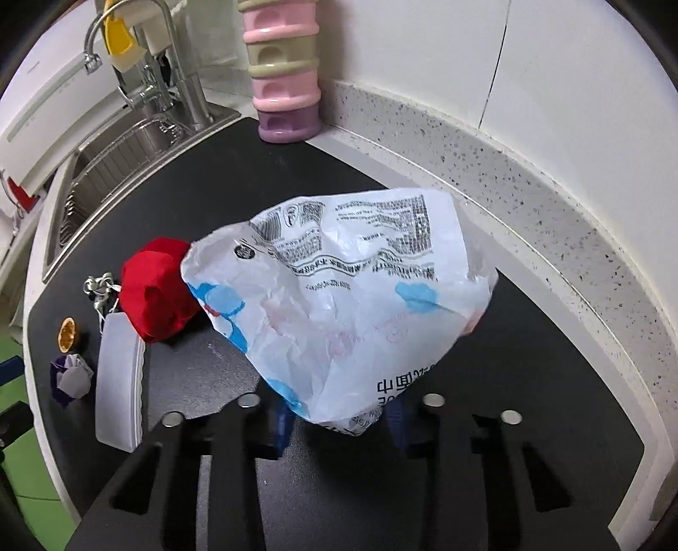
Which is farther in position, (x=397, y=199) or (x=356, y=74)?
(x=356, y=74)

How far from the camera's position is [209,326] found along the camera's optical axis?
15.8 centimetres

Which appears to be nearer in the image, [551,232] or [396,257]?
[396,257]

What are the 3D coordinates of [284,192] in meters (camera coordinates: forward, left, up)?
(0.213, 0.050, 0.084)

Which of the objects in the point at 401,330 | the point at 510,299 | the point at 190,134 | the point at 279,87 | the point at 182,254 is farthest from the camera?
the point at 190,134

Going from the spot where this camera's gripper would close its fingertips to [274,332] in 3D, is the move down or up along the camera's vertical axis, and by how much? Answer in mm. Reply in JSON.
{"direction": "up", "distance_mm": 23}

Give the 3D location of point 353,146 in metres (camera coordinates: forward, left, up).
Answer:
(0.244, -0.012, 0.148)

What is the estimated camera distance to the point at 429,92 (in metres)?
0.17

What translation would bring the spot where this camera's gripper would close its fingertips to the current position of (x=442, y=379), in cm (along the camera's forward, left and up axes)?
(1.0, -5.9, -1.8)

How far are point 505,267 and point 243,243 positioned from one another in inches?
7.20

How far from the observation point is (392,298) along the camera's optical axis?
81 millimetres

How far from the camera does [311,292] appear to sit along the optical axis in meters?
0.09

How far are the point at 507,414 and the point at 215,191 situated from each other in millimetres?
271

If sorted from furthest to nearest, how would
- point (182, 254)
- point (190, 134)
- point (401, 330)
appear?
point (190, 134) → point (182, 254) → point (401, 330)

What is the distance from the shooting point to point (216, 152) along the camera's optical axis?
25.6cm

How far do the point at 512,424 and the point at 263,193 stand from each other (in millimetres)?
234

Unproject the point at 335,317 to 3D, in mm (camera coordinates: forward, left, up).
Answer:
(83, 2, -9)

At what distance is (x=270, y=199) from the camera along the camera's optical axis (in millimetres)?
209

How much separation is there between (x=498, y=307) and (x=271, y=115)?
0.893ft

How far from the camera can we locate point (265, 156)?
0.793 feet

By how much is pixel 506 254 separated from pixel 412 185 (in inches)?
3.96

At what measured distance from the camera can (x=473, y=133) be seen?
0.16 meters

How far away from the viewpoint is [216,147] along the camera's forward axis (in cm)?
26.2

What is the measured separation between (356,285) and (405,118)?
0.639ft

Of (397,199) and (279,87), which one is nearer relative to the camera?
(397,199)

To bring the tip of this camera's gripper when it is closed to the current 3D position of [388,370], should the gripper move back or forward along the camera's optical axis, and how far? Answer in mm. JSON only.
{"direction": "back", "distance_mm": 52}

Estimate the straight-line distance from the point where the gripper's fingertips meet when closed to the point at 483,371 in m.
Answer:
0.09
